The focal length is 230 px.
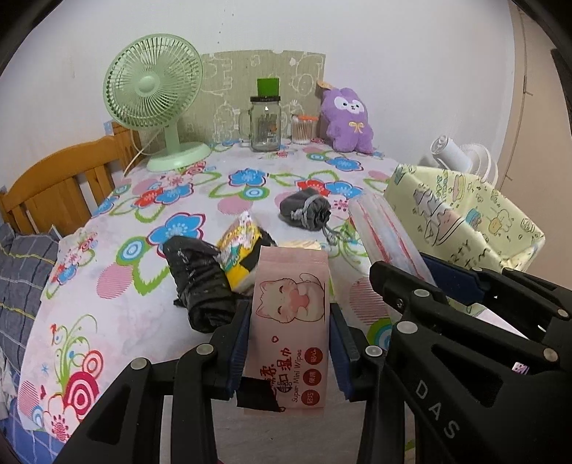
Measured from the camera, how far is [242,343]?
0.279 feet

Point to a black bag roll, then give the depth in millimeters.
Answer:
(200, 283), 175 millimeters

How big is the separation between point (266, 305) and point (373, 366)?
0.199 feet

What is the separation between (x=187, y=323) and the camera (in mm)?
174

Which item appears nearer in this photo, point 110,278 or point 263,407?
point 263,407

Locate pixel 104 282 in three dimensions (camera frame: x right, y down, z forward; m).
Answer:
(-0.218, 0.055, 0.200)

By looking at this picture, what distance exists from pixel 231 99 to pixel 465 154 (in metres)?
0.823

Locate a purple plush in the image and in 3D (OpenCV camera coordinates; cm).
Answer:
(349, 121), at (16.4, -29.3, 52.8)

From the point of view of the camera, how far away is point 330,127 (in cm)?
55.3

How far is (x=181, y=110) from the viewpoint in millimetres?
382

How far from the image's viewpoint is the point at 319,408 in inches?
3.17

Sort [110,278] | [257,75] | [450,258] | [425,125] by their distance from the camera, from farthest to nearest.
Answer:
[425,125] > [257,75] > [110,278] > [450,258]

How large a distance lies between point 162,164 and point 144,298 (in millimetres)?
381

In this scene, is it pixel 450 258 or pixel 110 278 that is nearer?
pixel 450 258

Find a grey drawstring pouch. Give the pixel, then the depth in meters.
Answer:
[302, 212], 0.263 meters

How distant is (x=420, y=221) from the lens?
181 mm

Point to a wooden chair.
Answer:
(54, 183)

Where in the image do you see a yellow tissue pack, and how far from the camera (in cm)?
[241,249], 19.7 cm

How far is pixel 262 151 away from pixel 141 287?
426 mm

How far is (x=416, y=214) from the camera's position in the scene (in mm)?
187

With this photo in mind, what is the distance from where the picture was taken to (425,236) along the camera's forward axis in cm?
17.6

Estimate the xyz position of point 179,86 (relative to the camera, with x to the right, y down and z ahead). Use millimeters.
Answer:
(-204, -288, 335)

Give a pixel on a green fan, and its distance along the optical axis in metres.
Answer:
(156, 103), 0.333 metres
